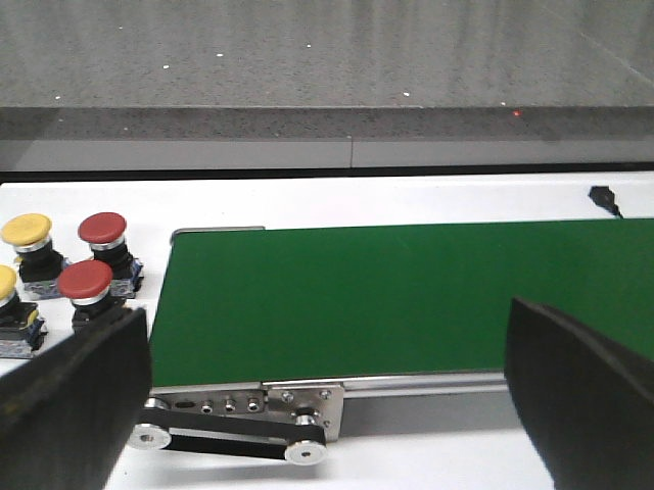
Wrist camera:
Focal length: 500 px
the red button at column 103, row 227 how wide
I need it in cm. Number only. 4
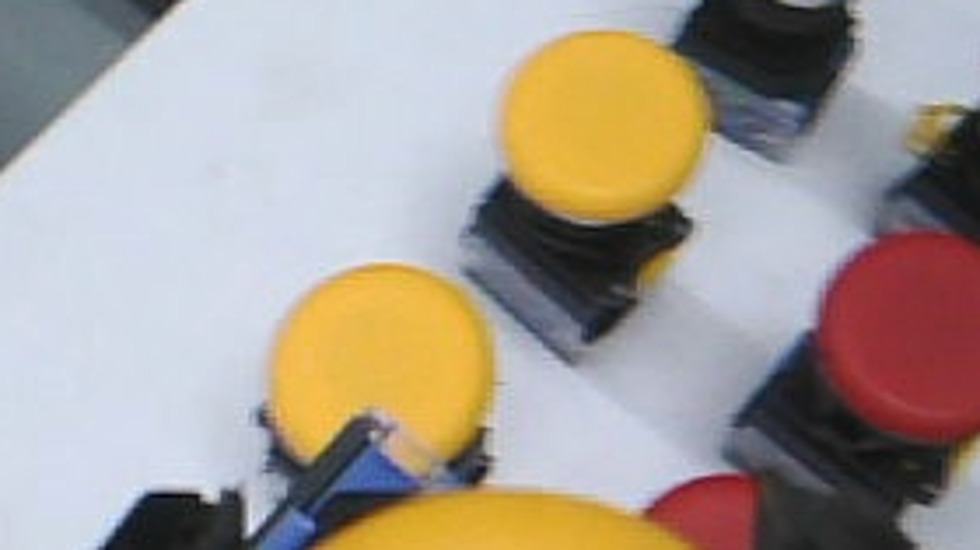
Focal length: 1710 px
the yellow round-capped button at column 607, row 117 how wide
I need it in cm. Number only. 4
